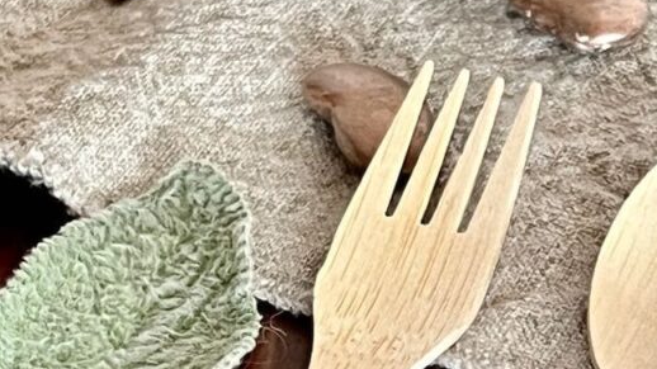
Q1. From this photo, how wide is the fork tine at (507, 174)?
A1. 0.5 cm

